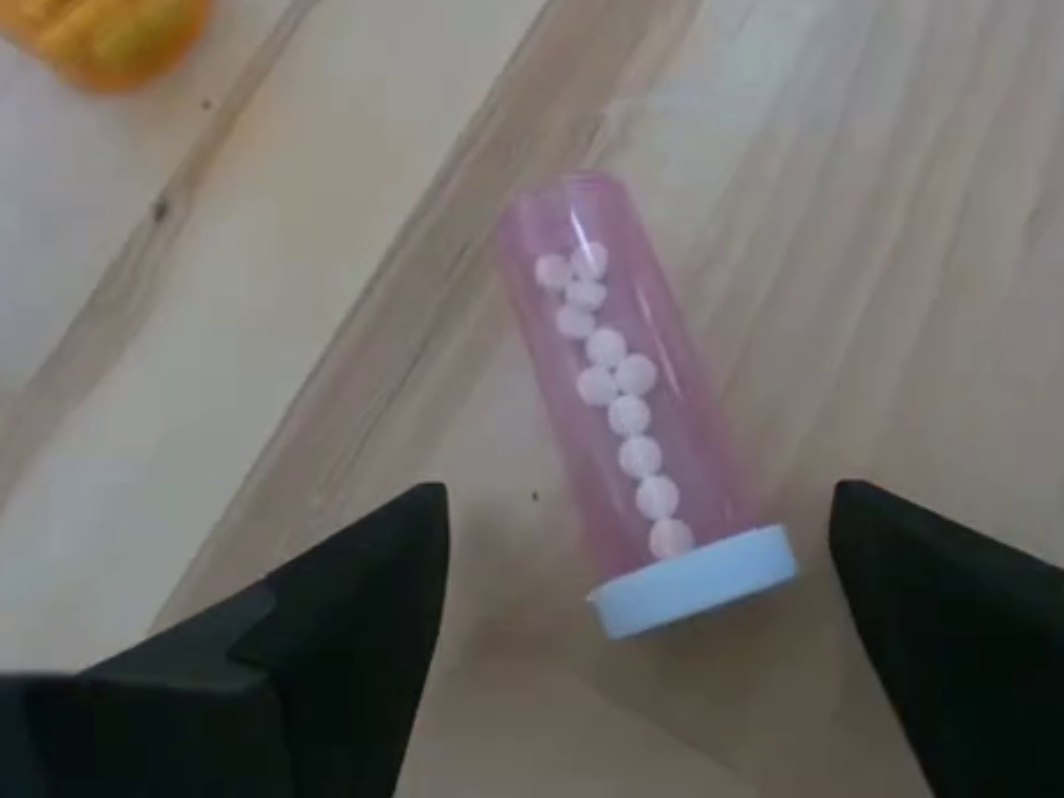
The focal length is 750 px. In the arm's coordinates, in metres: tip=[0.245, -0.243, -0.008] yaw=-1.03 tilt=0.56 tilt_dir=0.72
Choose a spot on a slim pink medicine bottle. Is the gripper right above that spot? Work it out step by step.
Slim pink medicine bottle: at (623, 405)
Spot straight below the gripper: (646, 519)
Gap right in the image ≈ -0.003 m
Gap up in the image ≈ 0.017 m
Image right, in the arm's axes = (cos(yaw), sin(yaw)) = (cos(-1.03), sin(-1.03)) = (0.515, -0.857)
Image up, in the arm's axes = (-sin(yaw), cos(yaw)) = (0.857, 0.515)
Move = gap right * image right + gap up * image up = -0.003 * (0.515, -0.857) + 0.017 * (0.857, 0.515) = (0.013, 0.011) m
Goal = tip + move = (0.245, -0.243) + (0.013, 0.011) = (0.258, -0.232) m
Distance to move = sqrt(0.013^2 + 0.011^2) = 0.017 m
Lined up (within 0.02 m)? 0.017 < 0.02, so yes
